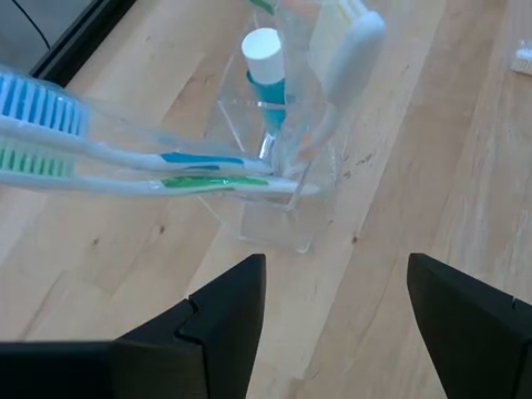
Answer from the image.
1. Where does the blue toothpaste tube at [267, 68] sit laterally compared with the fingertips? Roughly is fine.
left 3 cm
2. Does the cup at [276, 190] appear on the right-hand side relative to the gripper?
no
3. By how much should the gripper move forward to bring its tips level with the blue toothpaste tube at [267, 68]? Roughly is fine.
11 cm
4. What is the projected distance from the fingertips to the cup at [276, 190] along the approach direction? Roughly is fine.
10 cm
